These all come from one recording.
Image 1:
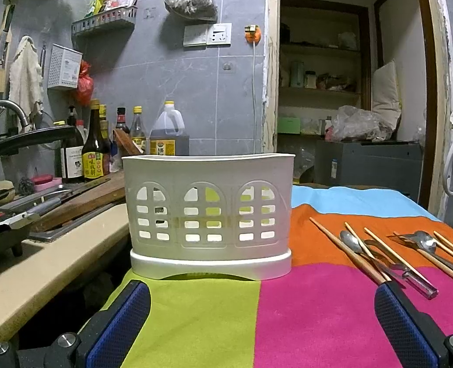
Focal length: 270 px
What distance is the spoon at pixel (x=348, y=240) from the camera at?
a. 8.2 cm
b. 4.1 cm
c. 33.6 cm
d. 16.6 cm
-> c
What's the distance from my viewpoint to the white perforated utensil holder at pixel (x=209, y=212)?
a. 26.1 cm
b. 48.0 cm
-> a
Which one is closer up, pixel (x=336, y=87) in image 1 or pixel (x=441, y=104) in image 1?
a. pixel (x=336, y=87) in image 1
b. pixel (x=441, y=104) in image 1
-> b
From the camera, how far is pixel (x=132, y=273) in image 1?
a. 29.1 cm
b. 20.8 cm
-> a
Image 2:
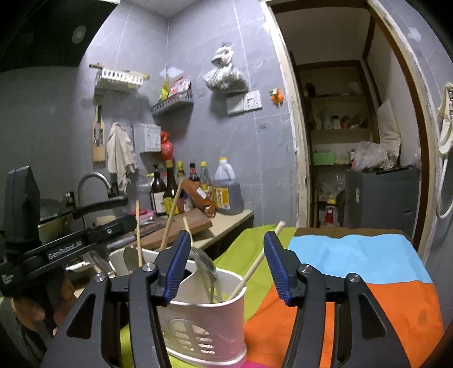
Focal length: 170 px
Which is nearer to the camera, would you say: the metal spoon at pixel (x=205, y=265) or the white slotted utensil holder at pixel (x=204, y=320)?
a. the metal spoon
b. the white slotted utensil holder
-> b
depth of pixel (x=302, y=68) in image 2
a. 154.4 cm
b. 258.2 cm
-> a
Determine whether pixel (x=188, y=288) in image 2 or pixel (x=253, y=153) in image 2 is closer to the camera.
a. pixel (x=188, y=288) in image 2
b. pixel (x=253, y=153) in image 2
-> a
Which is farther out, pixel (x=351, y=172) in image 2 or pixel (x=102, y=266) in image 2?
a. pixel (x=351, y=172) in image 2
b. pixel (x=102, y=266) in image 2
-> a
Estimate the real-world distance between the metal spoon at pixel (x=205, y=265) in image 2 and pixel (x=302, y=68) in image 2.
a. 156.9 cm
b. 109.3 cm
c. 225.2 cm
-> c
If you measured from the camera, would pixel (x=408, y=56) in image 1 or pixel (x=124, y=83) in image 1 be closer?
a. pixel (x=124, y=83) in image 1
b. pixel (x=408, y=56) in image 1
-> a
